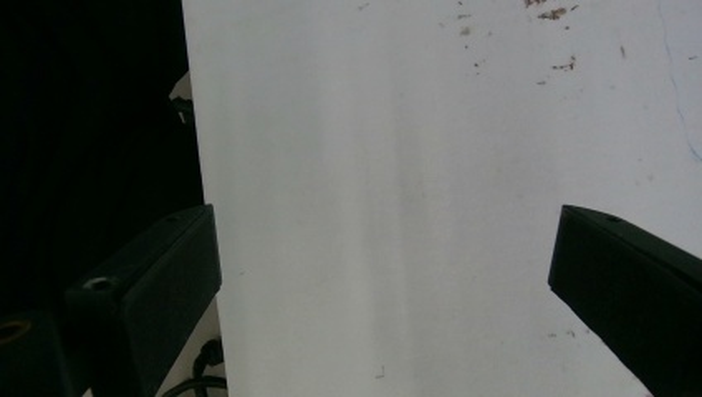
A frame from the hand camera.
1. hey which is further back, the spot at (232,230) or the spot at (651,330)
spot at (232,230)
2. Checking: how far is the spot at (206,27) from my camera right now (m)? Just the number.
0.241
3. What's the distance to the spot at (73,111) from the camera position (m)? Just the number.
0.334
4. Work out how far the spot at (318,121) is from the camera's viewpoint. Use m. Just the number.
0.232
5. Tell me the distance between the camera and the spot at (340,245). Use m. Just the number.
0.228
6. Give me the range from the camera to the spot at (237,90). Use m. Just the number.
0.238
